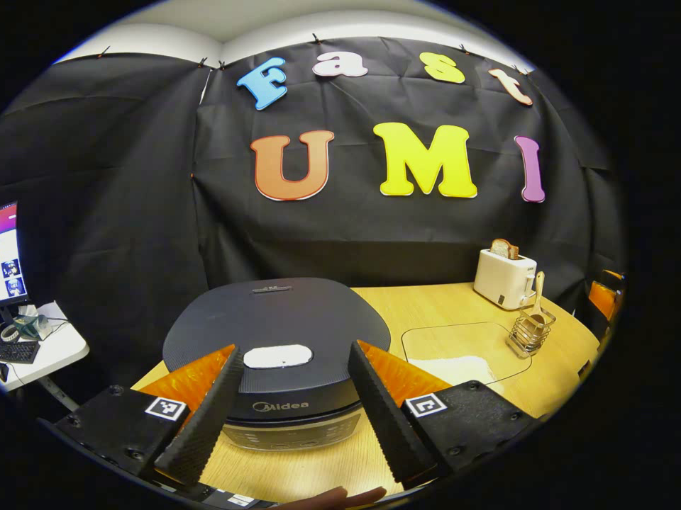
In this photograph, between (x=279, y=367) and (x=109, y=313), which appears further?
(x=109, y=313)

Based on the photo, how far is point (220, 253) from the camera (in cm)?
78.2

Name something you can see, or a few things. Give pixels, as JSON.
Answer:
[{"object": "white side desk", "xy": [60, 350]}]

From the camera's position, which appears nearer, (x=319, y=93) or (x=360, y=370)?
(x=360, y=370)

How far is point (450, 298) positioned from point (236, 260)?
30.46 inches

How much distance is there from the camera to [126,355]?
1.519 ft

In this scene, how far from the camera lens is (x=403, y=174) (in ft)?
2.19

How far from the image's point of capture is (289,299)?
0.24 metres

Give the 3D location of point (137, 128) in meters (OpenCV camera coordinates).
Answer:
(-0.713, -0.560, 0.443)

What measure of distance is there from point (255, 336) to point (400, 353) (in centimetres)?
32.9

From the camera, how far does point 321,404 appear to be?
0.12 meters

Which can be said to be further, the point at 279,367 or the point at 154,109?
the point at 154,109

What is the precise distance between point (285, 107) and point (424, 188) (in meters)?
0.60

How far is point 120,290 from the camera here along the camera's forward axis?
0.48 m

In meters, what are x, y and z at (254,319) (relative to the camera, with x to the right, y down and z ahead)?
(-0.079, 0.070, 0.193)

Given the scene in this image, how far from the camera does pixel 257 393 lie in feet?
0.35

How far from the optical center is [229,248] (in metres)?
0.78

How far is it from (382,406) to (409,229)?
68.5 centimetres
